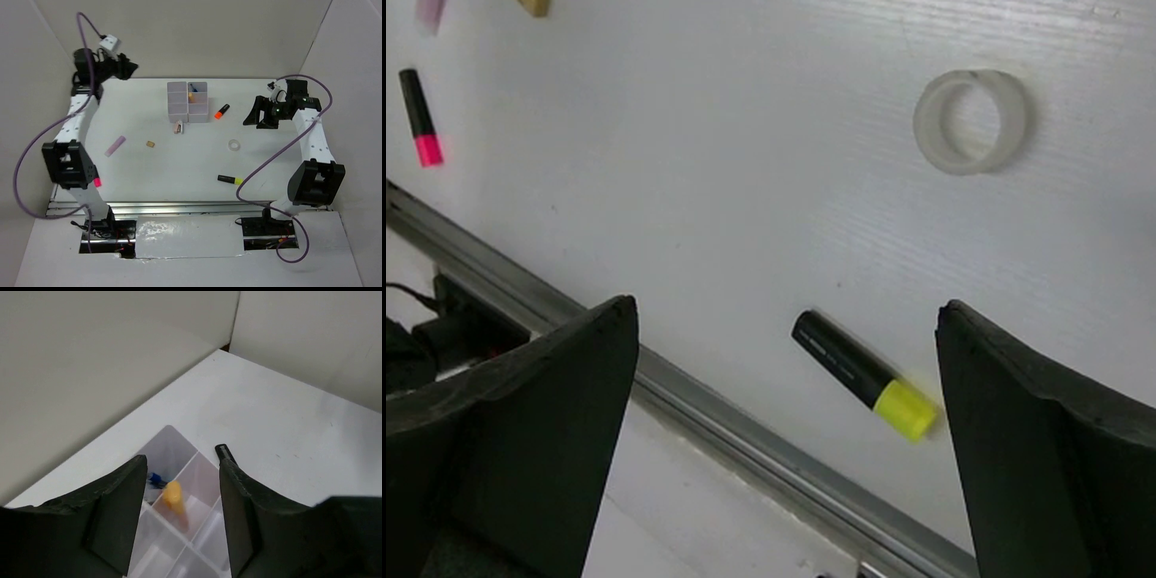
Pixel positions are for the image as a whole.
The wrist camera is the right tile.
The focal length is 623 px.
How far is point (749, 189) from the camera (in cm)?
41.6
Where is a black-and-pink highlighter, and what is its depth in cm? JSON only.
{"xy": [418, 117], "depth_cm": 66.4}
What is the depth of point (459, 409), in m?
0.081
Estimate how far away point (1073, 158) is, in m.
0.290
